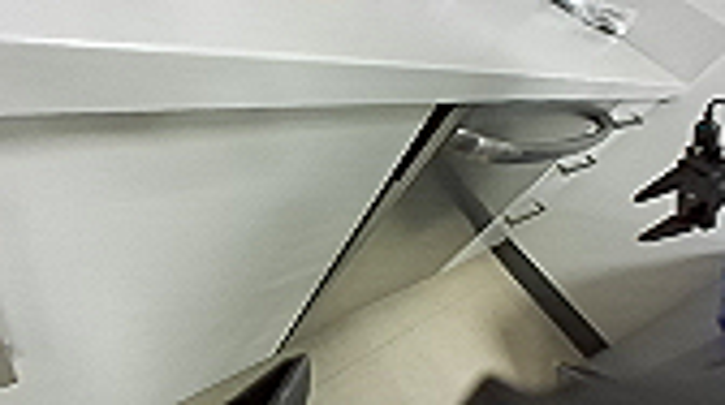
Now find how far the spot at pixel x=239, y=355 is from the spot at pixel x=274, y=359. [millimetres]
Roughly 253 millimeters.
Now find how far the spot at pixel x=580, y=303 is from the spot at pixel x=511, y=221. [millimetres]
Roughly 513 millimeters.
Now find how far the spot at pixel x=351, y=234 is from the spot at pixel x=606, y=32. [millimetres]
Roughly 997 millimeters.
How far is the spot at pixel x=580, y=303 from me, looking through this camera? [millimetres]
Its depth is about 1464 millimeters.
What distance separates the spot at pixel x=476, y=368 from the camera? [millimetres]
1244 millimeters or so.
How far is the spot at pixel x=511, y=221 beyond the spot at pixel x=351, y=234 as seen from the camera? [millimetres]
That's about 633 millimeters.
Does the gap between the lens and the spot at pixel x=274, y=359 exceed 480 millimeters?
Yes
